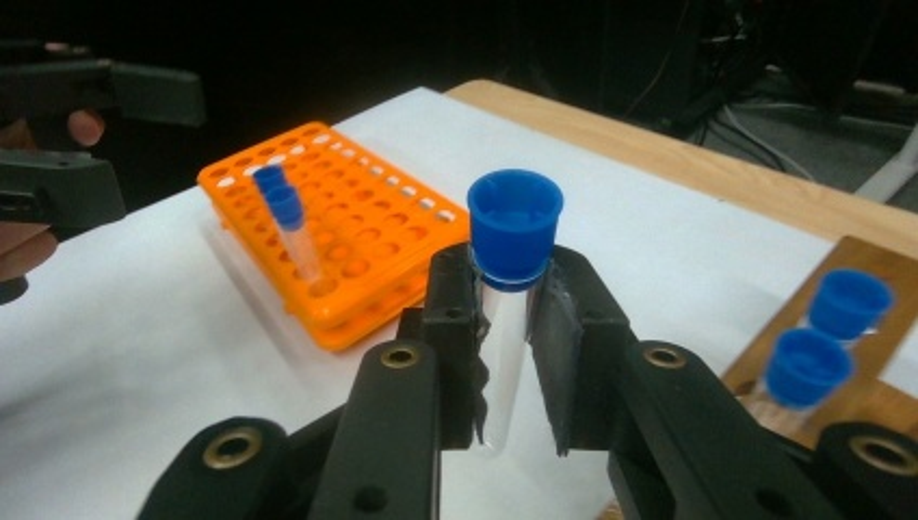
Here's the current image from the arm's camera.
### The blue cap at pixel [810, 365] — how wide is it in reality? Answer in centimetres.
About 2.1 centimetres across.

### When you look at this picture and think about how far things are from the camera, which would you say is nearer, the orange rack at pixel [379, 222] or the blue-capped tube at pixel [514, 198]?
I'd say the blue-capped tube.

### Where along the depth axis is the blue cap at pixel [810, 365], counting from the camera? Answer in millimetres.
120 millimetres from the camera.

